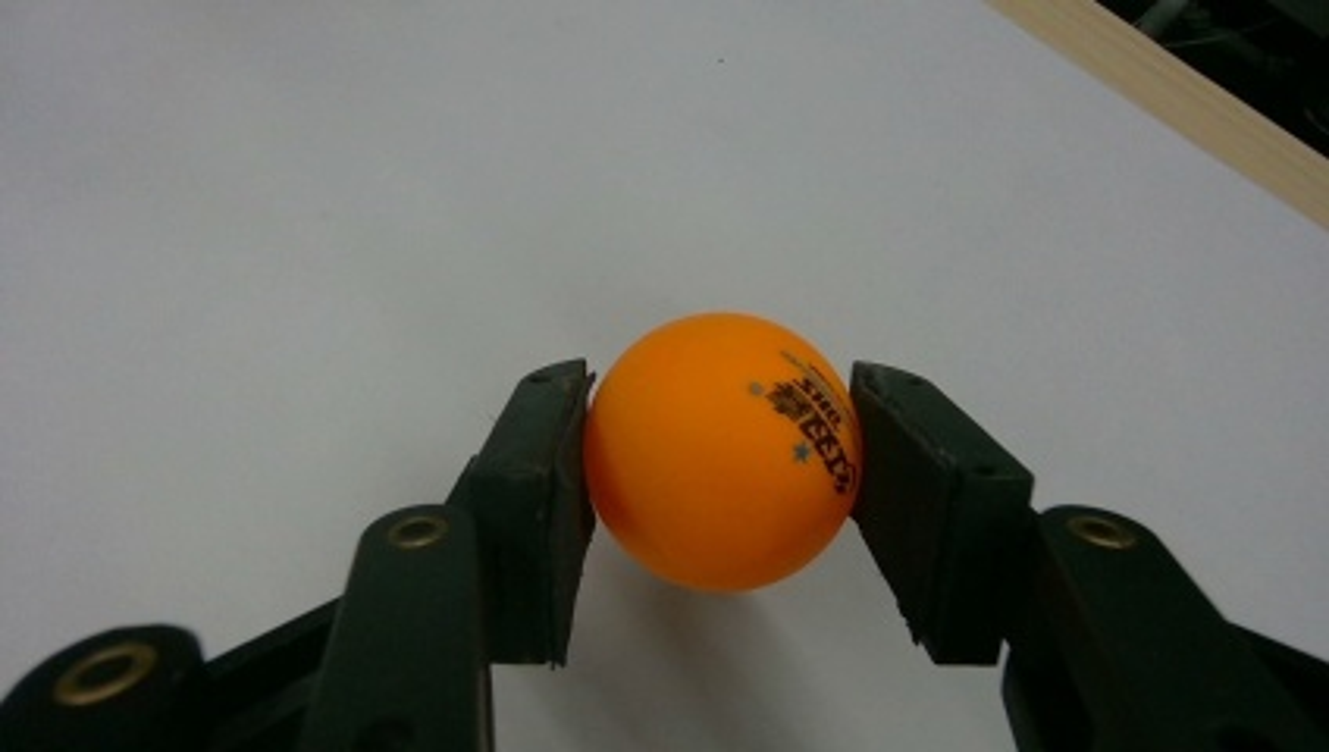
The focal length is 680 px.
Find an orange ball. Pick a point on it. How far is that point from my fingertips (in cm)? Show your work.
Where the fingertips would meet: pixel (716, 427), depth ≈ 11.2 cm
Orange ball: pixel (722, 427), depth ≈ 7.9 cm
Ahead = object depth - fingertip depth = 7.9 - 11.2 = -3.3 cm
Right of the fingertips ≈ -0.2 cm
Down from the fingertips ≈ -0.2 cm
Straight-line distance = sqrt(ahead^2 + right^2 + down^2) = sqrt((-3.3)^2 + (-0.2)^2 + (-0.2)^2) = 3.3 cm
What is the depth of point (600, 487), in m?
0.089
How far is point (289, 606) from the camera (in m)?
0.121
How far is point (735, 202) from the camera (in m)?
0.184
